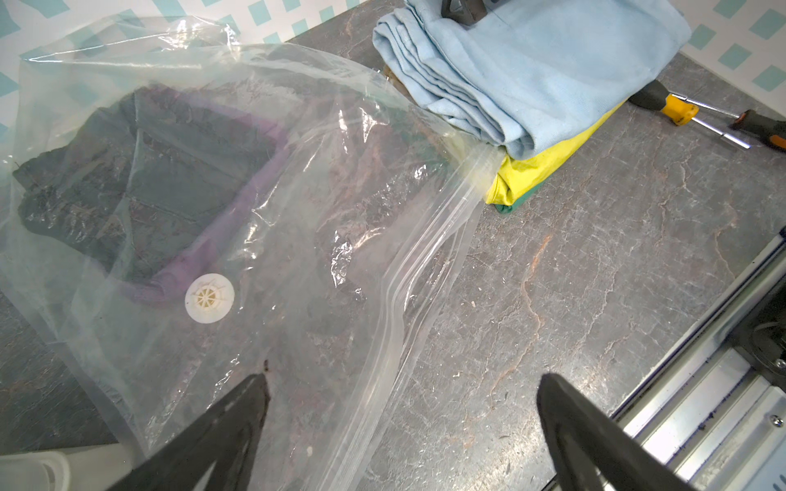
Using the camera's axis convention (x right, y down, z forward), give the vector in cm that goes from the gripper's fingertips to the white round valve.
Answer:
-22.7, 1.8, 23.9
